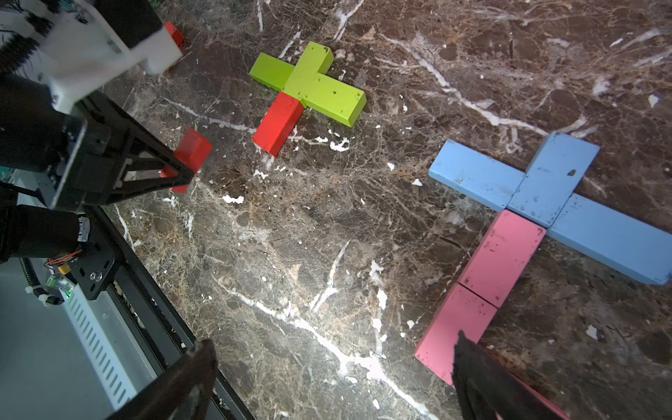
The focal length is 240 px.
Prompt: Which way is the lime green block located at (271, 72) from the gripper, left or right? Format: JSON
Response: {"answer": "left"}

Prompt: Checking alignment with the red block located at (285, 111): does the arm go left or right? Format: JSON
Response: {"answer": "left"}

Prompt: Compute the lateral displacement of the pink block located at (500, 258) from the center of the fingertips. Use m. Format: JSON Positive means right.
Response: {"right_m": 0.119}

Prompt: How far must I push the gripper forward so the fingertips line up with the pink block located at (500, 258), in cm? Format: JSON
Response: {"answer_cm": 7.6}

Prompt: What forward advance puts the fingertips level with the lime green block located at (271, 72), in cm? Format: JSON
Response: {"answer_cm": 24.8}

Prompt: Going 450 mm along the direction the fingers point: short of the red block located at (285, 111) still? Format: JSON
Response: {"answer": false}

